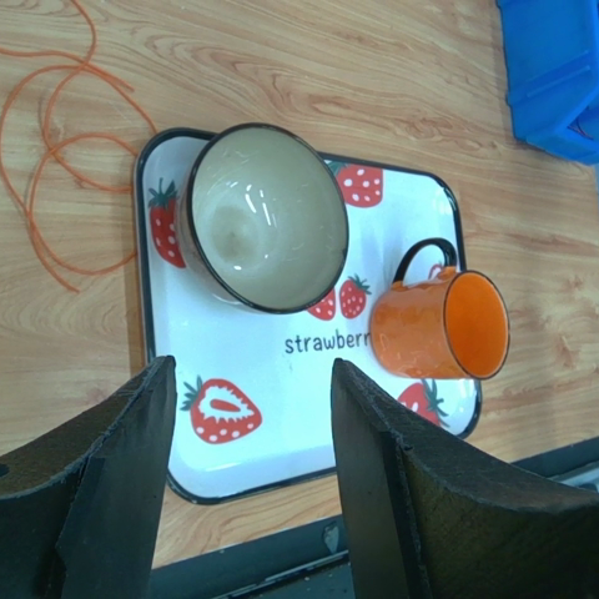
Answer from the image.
With respect to the picture, does the orange mug at pixel (438, 318) head down or up to reach the tray at pixel (253, 442)?
Down.
The orange mug at pixel (438, 318) is where the tray at pixel (253, 442) has to end up. Which way does it move, left or right?
Right.
